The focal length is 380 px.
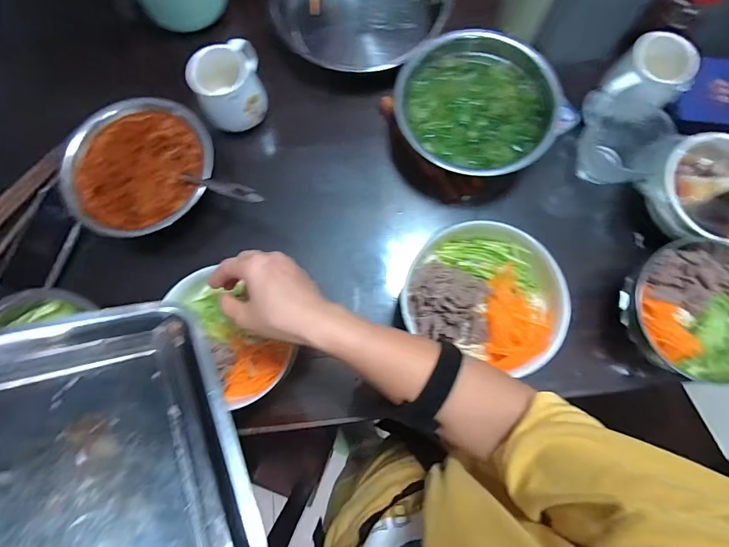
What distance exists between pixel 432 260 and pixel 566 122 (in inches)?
12.35

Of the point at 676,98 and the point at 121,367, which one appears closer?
the point at 121,367

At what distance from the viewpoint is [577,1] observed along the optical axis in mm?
1306

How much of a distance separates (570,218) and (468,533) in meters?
0.60

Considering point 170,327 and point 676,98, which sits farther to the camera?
point 676,98

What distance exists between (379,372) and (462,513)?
116mm

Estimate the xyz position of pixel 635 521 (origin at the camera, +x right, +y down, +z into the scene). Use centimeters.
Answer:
(13.3, 12.2, 18.7)

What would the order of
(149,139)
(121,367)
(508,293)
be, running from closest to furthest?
(121,367) < (508,293) < (149,139)

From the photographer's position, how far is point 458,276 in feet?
1.56

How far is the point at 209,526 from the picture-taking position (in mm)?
332

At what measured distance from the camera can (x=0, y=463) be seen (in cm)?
31.0

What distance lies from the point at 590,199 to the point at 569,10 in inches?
43.43

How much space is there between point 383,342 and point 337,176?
0.35 metres

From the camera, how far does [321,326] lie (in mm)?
330

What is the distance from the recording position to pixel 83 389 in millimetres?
366

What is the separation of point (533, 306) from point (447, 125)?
0.28m

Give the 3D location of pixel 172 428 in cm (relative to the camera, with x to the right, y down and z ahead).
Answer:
(-18.6, 15.0, 37.1)

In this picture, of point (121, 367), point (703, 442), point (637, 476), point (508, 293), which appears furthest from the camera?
point (703, 442)

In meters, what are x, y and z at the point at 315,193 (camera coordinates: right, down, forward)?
(-0.079, -0.129, 0.614)

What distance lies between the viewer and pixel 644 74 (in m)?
0.54

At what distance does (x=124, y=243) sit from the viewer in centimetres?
58.9

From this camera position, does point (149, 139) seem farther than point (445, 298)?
Yes

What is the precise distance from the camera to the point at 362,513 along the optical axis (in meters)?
0.42
